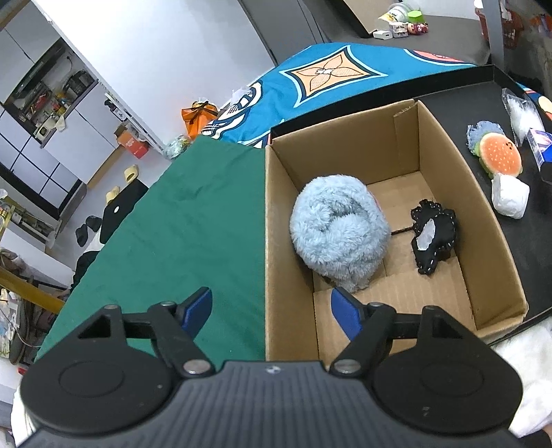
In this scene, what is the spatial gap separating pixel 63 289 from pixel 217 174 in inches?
62.43

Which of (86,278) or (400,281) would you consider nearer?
(400,281)

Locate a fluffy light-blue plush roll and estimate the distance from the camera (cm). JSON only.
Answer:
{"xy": [340, 233], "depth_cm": 18.7}

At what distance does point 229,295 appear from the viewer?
11.79 inches

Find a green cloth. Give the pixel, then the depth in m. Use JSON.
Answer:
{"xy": [193, 221], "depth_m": 0.402}

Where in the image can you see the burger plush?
[500,155]

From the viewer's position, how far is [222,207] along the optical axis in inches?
15.18

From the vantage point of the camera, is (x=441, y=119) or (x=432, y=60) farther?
(x=432, y=60)

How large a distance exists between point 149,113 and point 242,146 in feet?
3.62

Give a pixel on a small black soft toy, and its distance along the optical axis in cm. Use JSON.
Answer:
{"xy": [433, 234], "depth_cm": 18.4}

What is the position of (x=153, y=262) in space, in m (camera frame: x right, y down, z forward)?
(-0.200, 0.054, 0.399)

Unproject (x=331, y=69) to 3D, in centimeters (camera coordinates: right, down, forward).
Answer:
(12.6, -33.8, 45.4)

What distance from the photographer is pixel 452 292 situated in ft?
0.58

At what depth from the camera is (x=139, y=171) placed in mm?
1704

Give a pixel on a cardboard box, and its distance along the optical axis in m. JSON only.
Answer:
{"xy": [445, 145], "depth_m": 0.159}

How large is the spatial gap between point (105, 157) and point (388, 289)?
272.8cm

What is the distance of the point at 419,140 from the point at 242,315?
268mm

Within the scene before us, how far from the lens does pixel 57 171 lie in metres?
2.14

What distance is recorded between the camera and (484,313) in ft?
0.45

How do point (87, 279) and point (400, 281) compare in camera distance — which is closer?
point (400, 281)

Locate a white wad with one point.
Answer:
[510,200]

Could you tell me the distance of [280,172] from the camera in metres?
0.24

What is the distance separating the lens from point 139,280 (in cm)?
39.4
